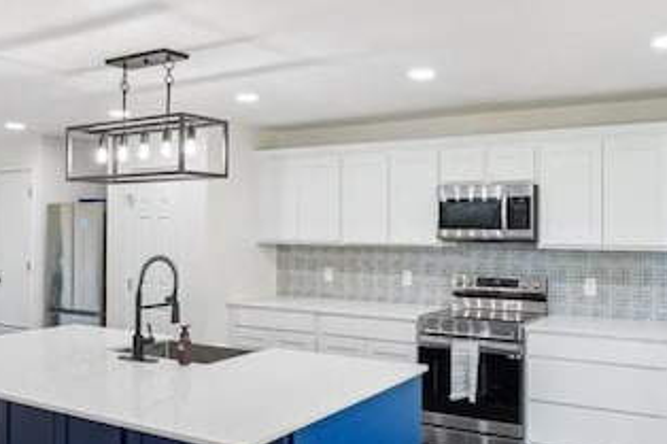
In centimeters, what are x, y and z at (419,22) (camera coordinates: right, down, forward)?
(38, -86, 281)

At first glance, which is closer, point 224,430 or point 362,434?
point 224,430

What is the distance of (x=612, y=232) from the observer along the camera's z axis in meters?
3.97

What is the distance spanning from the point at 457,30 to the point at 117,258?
4042 mm

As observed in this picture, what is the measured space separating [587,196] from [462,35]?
5.52 feet

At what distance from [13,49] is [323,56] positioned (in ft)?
4.90

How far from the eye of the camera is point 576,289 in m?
4.36

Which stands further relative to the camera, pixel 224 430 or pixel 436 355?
pixel 436 355

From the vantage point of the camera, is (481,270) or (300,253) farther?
(300,253)

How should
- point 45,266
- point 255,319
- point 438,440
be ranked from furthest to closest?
point 45,266, point 255,319, point 438,440

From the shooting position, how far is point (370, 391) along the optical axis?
250 centimetres

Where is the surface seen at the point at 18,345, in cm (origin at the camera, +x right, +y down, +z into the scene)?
(-162, 65, 370)

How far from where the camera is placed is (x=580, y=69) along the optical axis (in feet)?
11.4

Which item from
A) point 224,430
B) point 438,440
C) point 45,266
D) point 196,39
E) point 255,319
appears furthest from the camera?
point 45,266

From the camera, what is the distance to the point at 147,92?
172 inches

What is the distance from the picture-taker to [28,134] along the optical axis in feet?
22.3

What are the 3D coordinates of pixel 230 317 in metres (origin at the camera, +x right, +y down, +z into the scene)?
(-0.81, 0.78, 5.49)

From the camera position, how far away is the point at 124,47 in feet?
10.9

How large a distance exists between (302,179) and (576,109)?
227 centimetres

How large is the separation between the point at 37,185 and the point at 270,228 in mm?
2653

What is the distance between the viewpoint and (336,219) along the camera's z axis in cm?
527

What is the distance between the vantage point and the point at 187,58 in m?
3.33

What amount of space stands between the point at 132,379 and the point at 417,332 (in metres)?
2.14
